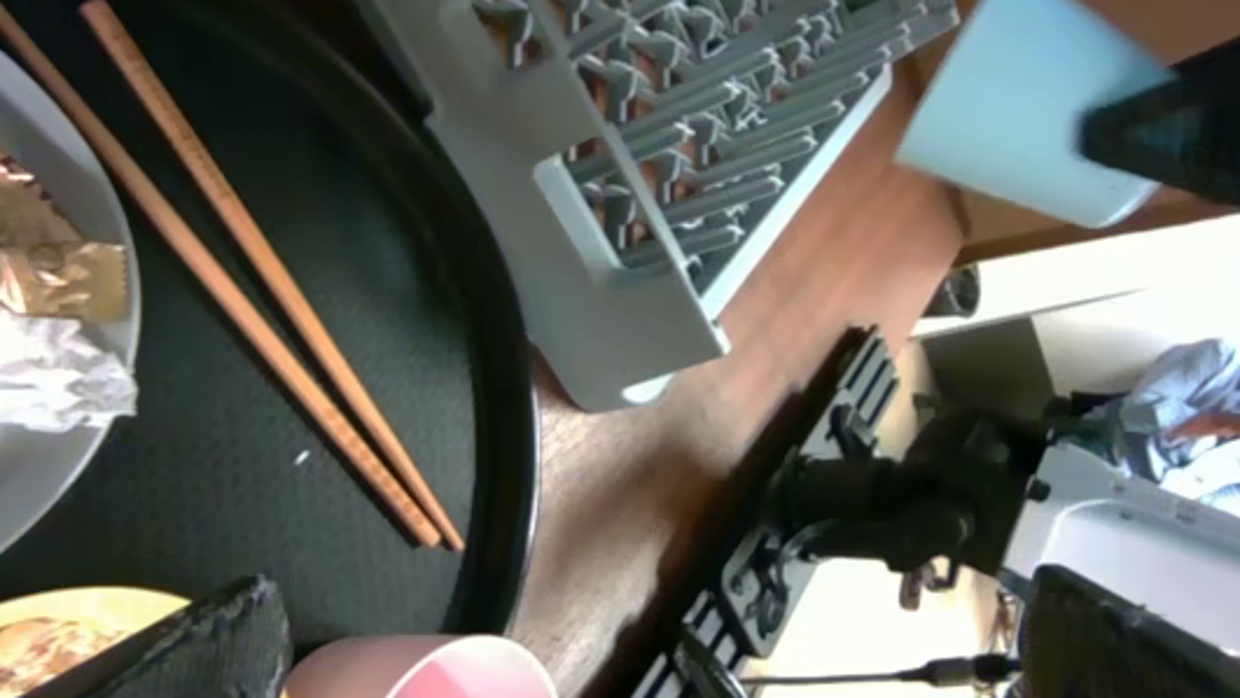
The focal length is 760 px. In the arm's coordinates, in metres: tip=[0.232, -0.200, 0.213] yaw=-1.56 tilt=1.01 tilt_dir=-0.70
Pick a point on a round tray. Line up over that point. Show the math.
Round tray: pixel (216, 496)
Going straight down, the gripper lands at: (158, 552)
Error right in the image ~ 0.015 m
Error up in the image ~ 0.020 m
Image right, in the arm's axes = (cos(yaw), sin(yaw)) = (cos(-1.56), sin(-1.56)) = (0.011, -1.000)
Image up, in the arm's axes = (-sin(yaw), cos(yaw)) = (1.000, 0.011)
Move = error right * image right + error up * image up = 0.015 * (0.011, -1.000) + 0.020 * (1.000, 0.011) = (0.020, -0.015) m
Target = tip + move = (0.232, -0.200) + (0.020, -0.015) = (0.252, -0.215) m
Distance to move = sqrt(0.020**2 + (-0.015)**2) = 0.025 m
Lined up before moving (within 0.02 m)? 0.025 >= 0.02, so no
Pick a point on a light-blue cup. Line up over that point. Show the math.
Light-blue cup: pixel (1040, 64)
Going straight down, the gripper lands at: (158, 552)
Error right in the image ~ 0.177 m
Error up in the image ~ 0.163 m
Image right, in the arm's axes = (cos(yaw), sin(yaw)) = (cos(-1.56), sin(-1.56)) = (0.011, -1.000)
Image up, in the arm's axes = (-sin(yaw), cos(yaw)) = (1.000, 0.011)
Move = error right * image right + error up * image up = 0.177 * (0.011, -1.000) + 0.163 * (1.000, 0.011) = (0.165, -0.175) m
Target = tip + move = (0.232, -0.200) + (0.165, -0.175) = (0.397, -0.375) m
Distance to move = sqrt(0.165**2 + (-0.175)**2) = 0.241 m
Lined up before moving (within 0.02 m)? 0.241 >= 0.02, so no
